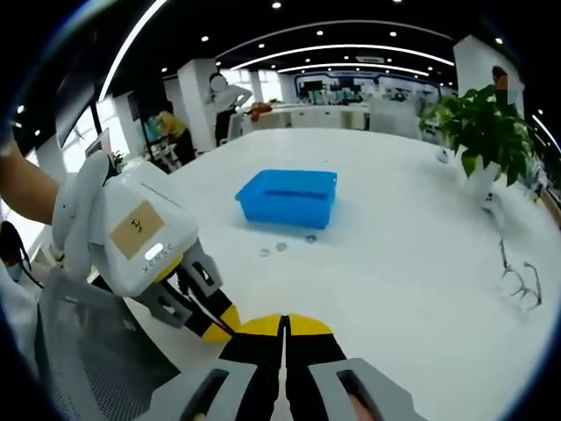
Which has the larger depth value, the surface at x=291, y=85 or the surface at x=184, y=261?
The surface at x=291, y=85.
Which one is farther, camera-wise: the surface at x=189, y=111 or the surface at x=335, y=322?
The surface at x=189, y=111.
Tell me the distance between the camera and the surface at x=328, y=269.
9 in.
